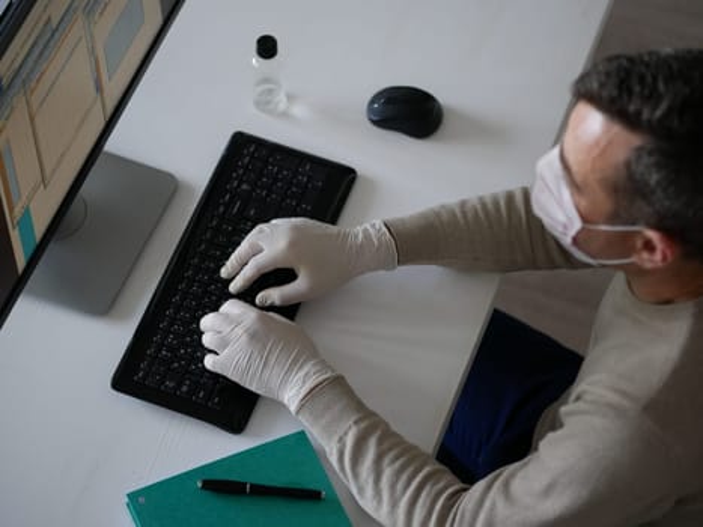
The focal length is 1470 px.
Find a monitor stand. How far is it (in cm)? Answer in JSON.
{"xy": [103, 235], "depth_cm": 193.5}
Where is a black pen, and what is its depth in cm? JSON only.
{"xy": [259, 490], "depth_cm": 174.7}
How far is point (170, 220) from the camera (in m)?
1.955
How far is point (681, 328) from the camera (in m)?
1.700
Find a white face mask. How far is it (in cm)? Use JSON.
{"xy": [566, 210], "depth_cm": 171.8}
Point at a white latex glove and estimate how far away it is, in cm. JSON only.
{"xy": [309, 258], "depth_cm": 187.7}
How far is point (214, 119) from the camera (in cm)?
203.9
